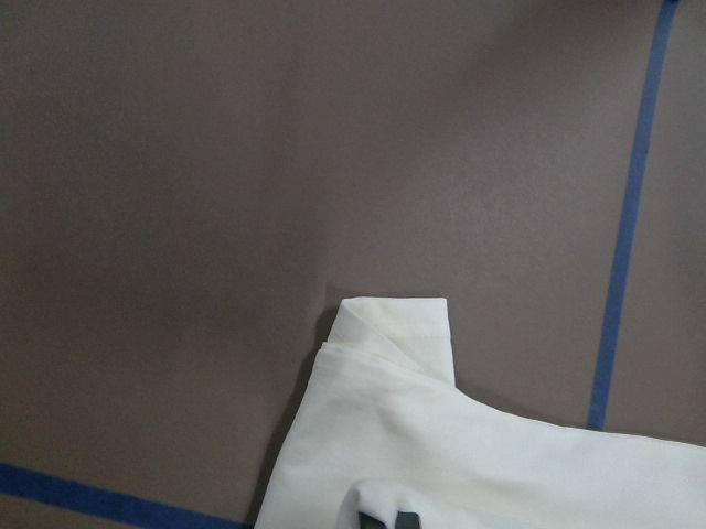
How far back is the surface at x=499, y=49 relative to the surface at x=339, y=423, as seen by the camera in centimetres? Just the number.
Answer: 5.8
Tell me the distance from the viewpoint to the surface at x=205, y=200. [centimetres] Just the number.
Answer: 22.5
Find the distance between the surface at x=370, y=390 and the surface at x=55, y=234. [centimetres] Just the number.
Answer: 14.5
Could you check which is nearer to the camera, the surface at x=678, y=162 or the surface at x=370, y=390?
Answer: surface at x=370, y=390
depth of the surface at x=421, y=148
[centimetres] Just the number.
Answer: 25.7
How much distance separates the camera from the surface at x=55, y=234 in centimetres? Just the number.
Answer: 20.7
